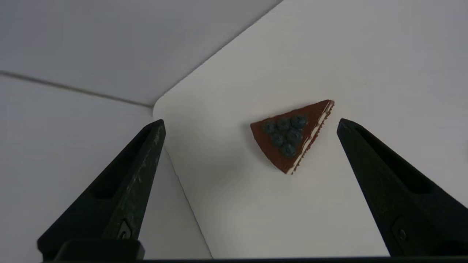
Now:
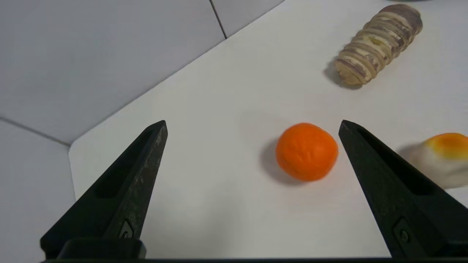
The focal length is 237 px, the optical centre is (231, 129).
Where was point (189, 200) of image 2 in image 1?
[340, 197]
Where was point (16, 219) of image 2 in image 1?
hidden
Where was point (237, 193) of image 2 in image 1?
hidden
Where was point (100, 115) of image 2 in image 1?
[184, 67]
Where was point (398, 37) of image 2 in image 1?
out of view
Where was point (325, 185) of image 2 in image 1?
out of view
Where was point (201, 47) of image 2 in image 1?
out of view
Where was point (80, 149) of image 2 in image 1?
[164, 111]
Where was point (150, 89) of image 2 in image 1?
[250, 23]
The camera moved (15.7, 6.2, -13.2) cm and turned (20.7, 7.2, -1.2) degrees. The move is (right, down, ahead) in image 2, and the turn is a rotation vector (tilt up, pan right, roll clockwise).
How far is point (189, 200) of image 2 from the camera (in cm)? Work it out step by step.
In image 1: (340, 197)
Lens distortion: small
Corrected for the turn = (340, 197) rotated by (-20.7, -7.2, 1.2) degrees = (320, 301)
Disparity in x = 320 - 189 = 131 px
Pixels from centre = 320 - 231 = 89 px
Depth = (focal length × move right - pixels from centre × move ahead) / disparity = (237 × 15.7 - 89 × (-13.2)) / 131 = (3720.9 - (-1174.8)) / 131 = 4895.7 / 131 = 37.4 cm
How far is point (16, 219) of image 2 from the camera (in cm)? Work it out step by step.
In image 1: hidden, so can't triangulate
Estimated depth ≈ 32.6 cm
